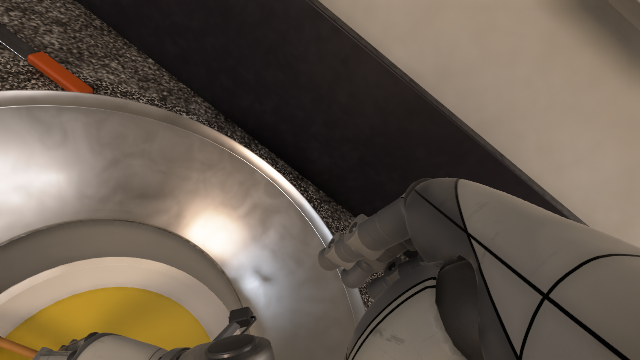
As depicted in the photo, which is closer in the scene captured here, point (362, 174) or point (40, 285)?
point (40, 285)

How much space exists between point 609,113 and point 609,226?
1.542 ft

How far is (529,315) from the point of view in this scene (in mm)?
61

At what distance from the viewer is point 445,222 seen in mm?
99

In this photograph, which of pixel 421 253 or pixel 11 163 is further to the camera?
pixel 11 163

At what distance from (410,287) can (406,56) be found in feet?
4.37

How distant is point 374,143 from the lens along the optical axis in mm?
948

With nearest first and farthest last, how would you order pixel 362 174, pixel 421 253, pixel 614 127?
pixel 421 253
pixel 362 174
pixel 614 127

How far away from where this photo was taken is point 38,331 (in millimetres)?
492

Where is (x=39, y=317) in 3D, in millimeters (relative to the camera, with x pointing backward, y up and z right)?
(-502, -190, -388)

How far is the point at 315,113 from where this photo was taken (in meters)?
0.95

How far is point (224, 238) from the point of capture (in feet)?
2.44

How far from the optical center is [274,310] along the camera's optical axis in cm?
69.7

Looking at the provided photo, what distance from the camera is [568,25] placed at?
110.6cm

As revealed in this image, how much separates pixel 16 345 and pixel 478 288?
584 millimetres

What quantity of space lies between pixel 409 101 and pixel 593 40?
0.71m

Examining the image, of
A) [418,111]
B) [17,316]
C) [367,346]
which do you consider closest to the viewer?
[367,346]

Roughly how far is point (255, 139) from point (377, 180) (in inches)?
14.66

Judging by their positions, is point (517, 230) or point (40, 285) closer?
point (517, 230)

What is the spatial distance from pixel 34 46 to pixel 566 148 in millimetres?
1615

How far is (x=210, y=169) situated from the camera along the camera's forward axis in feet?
2.44

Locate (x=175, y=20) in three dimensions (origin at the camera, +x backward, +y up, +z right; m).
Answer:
(-0.941, 0.414, -0.375)

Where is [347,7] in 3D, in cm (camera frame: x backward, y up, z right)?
(-127.3, 60.6, 9.7)
